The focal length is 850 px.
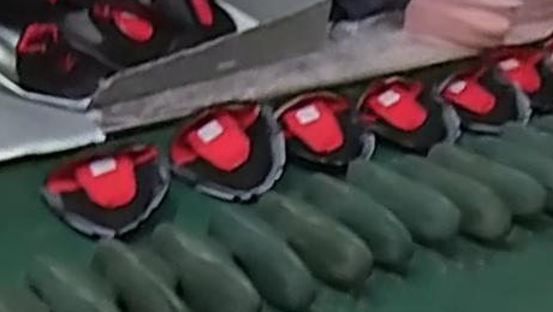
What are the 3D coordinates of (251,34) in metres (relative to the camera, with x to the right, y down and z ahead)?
(-0.048, -0.235, 1.647)

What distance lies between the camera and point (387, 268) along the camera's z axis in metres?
1.18

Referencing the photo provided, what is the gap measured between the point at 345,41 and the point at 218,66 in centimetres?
38.3

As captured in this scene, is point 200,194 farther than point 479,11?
No

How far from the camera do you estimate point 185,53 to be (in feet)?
4.92

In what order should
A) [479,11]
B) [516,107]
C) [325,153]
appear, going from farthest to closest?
[479,11] > [516,107] > [325,153]

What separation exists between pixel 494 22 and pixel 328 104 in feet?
2.19

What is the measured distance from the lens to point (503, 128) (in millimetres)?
1570

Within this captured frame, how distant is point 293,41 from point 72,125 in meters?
0.55

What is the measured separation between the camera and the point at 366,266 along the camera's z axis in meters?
1.12

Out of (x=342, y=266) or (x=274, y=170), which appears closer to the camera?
(x=342, y=266)

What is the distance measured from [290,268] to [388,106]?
0.55m

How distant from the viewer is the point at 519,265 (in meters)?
1.25

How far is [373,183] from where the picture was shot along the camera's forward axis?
1.32m

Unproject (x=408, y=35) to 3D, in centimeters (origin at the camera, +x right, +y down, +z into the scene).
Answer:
(30.2, -27.6, 196.8)

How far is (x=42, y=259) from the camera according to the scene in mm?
1102

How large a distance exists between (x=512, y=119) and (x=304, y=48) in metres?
0.44

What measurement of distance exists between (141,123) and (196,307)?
0.47 metres

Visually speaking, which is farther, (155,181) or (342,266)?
(155,181)

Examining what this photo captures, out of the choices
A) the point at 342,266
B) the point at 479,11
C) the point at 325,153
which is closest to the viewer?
the point at 342,266

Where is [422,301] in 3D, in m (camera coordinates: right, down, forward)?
(0.203, 0.202, 1.179)

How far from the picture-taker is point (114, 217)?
1.23 m

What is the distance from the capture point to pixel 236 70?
64.19 inches
